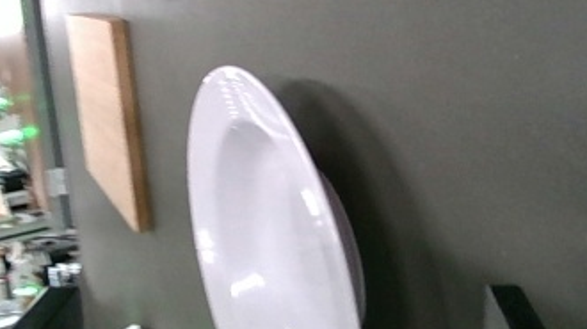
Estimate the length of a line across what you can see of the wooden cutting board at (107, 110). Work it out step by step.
True size ~ 24.4 cm
Opposite edges: (95, 17), (121, 214)
Size in the image = sqrt((121 - 95)**2 + (214 - 17)**2) = 199 px
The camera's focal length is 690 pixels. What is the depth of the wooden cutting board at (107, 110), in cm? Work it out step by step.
Depth = focal length * true size / size in the image = 690 * 24.4 / 199 = 84.6 cm
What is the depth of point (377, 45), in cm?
29.6
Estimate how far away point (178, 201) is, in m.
0.644
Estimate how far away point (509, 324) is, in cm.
12.8
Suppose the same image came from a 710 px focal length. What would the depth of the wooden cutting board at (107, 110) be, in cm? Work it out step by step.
Depth = focal length * true size / size in the image = 710 * 24.4 / 199 = 87.1 cm
